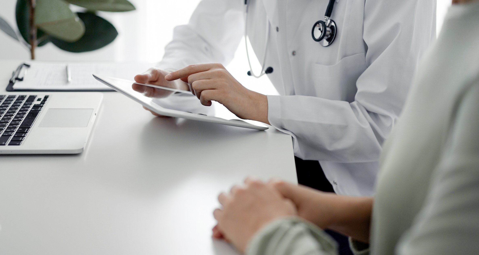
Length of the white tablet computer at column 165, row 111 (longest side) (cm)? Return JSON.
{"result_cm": 24.8}

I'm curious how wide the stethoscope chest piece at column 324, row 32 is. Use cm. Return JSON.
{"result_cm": 4.1}

